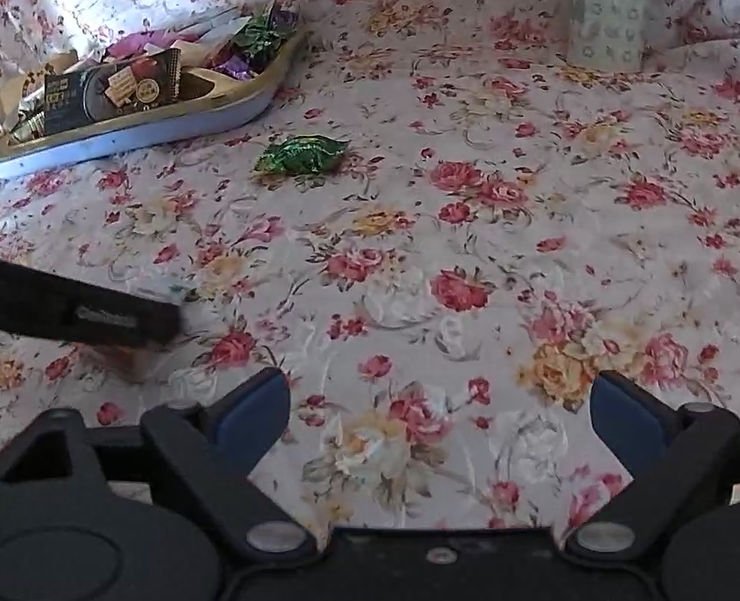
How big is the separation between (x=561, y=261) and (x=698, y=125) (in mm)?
164

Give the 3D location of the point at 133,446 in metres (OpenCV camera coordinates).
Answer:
(-0.039, 0.024, 0.084)

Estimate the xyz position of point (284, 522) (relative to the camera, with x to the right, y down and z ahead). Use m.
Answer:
(-0.011, 0.026, 0.063)

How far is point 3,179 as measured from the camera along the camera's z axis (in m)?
0.448

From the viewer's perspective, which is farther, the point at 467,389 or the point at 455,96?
the point at 455,96

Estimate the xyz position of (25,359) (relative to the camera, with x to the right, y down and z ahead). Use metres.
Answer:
(-0.198, 0.039, 0.277)

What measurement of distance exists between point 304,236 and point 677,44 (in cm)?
35.3

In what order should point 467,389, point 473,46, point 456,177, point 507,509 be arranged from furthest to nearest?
1. point 473,46
2. point 456,177
3. point 467,389
4. point 507,509

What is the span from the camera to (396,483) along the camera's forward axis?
19.6 cm

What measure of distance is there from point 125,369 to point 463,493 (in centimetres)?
17.1

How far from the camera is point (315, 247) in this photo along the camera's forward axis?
296 mm

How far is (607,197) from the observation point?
276 mm

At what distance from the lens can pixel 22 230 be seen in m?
0.375

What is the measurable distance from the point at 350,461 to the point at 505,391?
66 millimetres

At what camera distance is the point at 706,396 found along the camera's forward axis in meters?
0.190

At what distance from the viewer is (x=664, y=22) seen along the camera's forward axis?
1.258ft

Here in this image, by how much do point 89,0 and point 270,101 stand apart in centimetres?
30.1

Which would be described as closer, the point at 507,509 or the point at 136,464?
the point at 136,464

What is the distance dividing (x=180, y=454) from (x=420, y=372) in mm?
159

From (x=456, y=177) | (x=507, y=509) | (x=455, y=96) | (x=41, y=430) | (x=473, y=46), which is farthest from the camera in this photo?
(x=473, y=46)

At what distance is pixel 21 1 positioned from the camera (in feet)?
1.552

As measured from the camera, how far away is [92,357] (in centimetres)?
26.8

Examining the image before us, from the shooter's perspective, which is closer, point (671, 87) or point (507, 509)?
point (507, 509)
